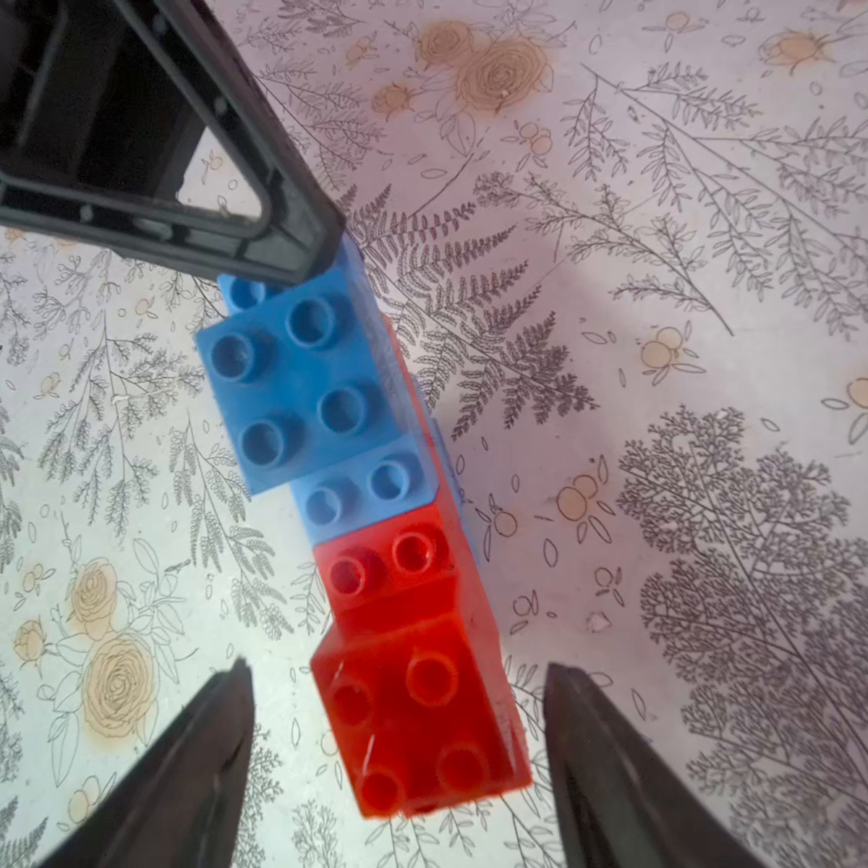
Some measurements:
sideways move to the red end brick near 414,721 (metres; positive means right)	-0.001
